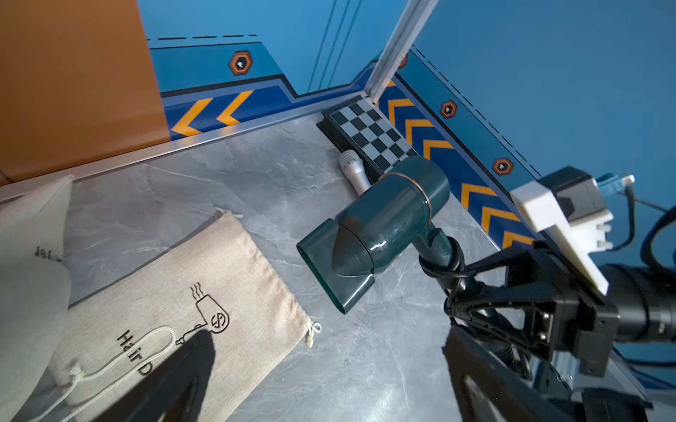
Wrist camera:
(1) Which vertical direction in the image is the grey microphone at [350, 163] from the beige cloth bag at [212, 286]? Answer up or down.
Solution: up
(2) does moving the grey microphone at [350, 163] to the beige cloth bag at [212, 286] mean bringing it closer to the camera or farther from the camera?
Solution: closer
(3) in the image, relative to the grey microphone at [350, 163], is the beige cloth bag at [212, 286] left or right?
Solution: left
